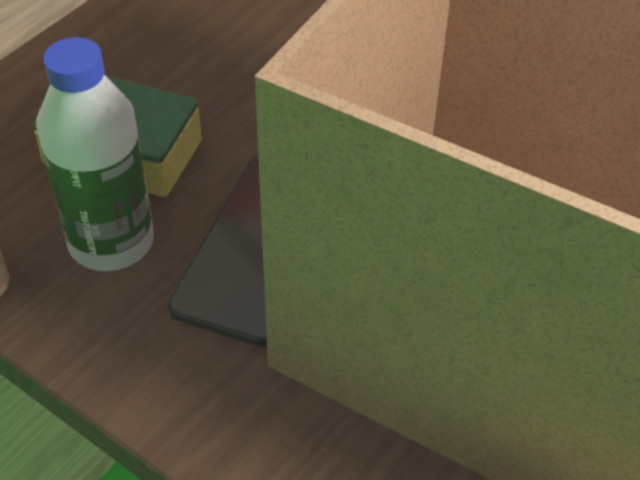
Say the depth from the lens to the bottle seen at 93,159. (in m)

0.595

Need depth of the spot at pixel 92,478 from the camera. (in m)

1.238

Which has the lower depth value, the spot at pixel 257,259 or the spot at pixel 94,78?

spot at pixel 94,78

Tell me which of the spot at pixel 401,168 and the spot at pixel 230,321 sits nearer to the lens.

spot at pixel 401,168

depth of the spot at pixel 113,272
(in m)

0.668

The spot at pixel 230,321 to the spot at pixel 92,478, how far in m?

0.677

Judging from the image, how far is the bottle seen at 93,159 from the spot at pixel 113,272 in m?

0.097

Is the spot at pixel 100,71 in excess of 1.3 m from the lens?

no

